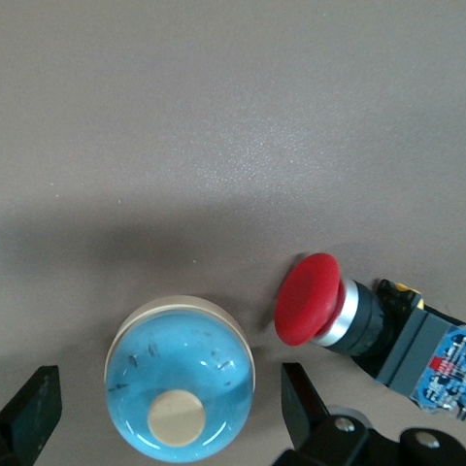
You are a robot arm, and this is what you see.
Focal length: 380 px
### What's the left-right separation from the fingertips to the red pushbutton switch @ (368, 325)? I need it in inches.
2.9 right

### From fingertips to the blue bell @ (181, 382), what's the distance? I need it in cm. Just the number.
3.4

